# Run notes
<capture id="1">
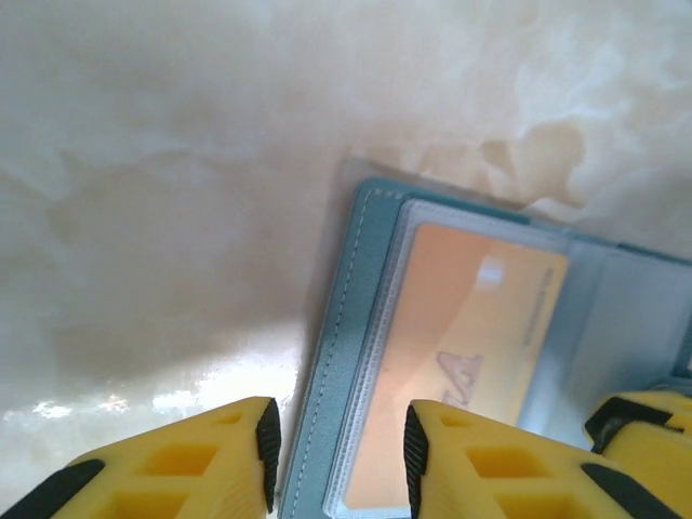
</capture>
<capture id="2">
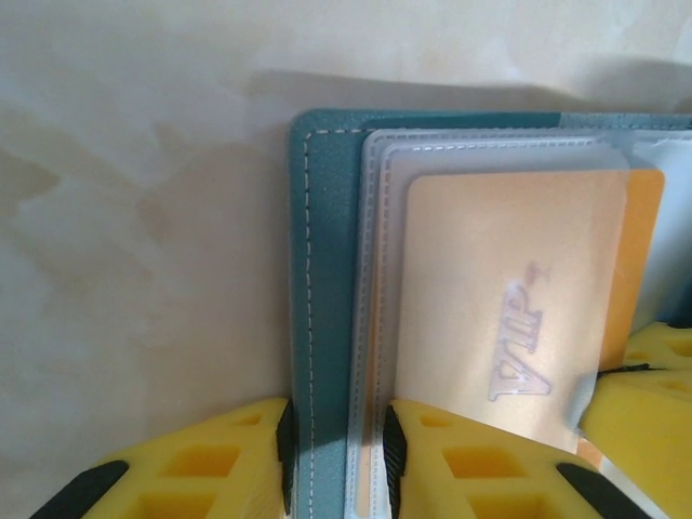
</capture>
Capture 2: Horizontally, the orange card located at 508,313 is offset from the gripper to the right.
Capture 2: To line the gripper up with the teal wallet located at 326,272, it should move 0 centimeters to the left and 4 centimeters up.
